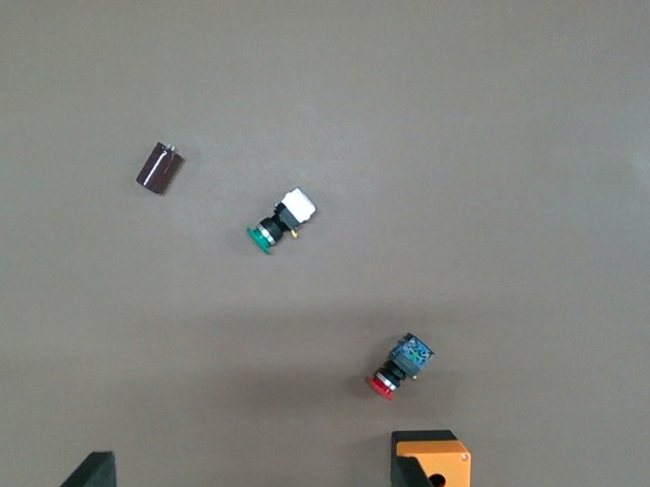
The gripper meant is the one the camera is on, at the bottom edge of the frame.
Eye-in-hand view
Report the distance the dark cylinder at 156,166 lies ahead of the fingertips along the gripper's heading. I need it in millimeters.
About 383 millimeters.
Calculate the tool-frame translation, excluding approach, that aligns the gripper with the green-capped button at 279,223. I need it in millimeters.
Right by 3 millimeters / up by 96 millimeters.
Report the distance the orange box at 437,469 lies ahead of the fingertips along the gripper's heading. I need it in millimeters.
About 347 millimeters.
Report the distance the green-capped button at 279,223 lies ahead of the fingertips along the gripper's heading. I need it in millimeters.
About 383 millimeters.
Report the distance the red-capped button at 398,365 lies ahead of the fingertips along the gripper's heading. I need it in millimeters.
About 377 millimeters.
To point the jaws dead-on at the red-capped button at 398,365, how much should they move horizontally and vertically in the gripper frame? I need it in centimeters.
Right by 14.2 centimeters / down by 6.8 centimeters.
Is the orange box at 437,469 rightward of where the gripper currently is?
Yes.
